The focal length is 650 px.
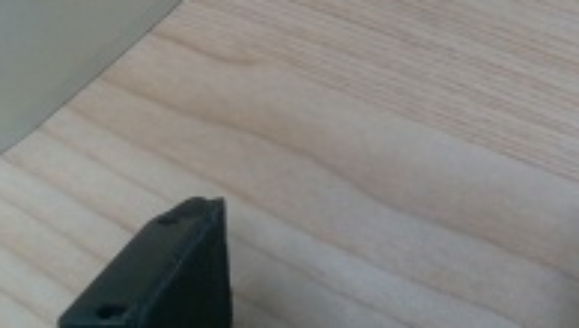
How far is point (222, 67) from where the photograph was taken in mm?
140

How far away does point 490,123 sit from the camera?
12.5 centimetres

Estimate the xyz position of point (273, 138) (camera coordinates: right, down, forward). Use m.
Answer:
(-0.003, -0.005, 0.128)

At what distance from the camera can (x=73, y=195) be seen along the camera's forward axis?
0.125m

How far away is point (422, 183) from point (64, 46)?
0.240ft

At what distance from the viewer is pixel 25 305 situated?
11.3 cm

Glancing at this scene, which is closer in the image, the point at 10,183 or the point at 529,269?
the point at 529,269

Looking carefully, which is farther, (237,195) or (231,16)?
(231,16)

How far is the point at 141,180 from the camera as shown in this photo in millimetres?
125

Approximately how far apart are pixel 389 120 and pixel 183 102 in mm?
42

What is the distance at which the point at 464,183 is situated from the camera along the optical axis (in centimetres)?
11.8

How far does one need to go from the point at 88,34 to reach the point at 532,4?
0.094 m

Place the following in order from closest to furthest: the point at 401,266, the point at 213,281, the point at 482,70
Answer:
the point at 213,281, the point at 401,266, the point at 482,70

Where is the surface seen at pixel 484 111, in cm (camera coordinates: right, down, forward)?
(3.9, -1.0, 12.6)

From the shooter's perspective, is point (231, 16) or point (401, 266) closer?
point (401, 266)

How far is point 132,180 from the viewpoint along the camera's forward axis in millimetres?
126

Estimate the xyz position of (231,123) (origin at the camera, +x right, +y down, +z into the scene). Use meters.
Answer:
(-0.011, -0.008, 0.131)

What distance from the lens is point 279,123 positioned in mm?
130

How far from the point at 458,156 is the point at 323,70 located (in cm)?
3.4

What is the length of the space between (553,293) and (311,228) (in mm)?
43

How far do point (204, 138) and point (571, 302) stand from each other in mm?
74

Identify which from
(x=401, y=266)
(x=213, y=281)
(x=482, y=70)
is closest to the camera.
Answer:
(x=213, y=281)

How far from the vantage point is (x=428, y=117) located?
0.127m
